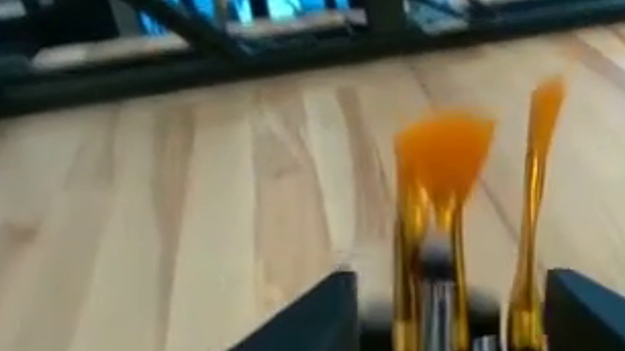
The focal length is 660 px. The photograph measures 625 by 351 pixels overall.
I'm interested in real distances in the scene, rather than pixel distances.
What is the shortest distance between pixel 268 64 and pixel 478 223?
1.005 ft

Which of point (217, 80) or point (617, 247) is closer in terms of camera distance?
point (617, 247)

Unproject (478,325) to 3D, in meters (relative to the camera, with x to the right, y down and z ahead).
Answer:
(0.034, 0.031, 0.132)

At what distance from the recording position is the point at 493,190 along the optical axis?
393 millimetres

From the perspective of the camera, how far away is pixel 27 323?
35.7 centimetres

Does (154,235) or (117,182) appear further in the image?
(117,182)

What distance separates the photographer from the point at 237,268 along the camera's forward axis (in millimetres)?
369

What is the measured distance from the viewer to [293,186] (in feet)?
1.431

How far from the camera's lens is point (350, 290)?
0.315 ft

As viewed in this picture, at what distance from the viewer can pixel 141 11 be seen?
0.586 metres

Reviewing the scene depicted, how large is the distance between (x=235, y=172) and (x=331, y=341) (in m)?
0.391

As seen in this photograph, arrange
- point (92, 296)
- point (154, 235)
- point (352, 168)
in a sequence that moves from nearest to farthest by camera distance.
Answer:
point (92, 296) < point (154, 235) < point (352, 168)

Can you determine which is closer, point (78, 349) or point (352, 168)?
point (78, 349)

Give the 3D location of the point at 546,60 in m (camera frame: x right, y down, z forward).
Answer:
(0.205, -0.101, 0.559)

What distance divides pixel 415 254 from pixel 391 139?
1.138ft

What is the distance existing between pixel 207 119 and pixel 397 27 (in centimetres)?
19.6

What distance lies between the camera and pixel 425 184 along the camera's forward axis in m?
0.130

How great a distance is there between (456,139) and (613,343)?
5.9 centimetres

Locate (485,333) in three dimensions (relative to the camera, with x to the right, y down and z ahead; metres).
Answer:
(0.035, 0.032, 0.132)

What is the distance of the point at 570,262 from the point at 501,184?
0.085m

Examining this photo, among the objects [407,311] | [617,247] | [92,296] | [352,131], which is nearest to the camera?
[407,311]

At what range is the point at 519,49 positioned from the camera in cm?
58.6

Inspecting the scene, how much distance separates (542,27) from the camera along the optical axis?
61.0cm
